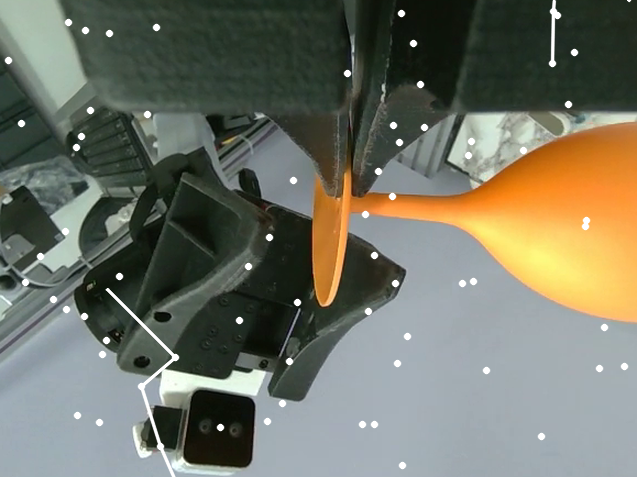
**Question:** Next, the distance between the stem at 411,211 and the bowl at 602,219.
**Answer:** 2.4 inches

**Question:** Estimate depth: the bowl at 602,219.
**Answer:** 5.3 inches

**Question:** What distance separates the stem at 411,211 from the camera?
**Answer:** 6.1 inches

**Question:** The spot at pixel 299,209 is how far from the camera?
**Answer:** 29.6 inches

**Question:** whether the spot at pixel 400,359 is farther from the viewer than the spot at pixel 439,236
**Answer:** nope

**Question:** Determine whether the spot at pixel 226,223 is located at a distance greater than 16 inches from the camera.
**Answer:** nope

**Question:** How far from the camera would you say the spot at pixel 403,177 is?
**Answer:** 31.3 inches

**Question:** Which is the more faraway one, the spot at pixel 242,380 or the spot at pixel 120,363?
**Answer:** the spot at pixel 242,380

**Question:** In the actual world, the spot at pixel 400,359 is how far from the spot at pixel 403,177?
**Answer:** 13.7 inches

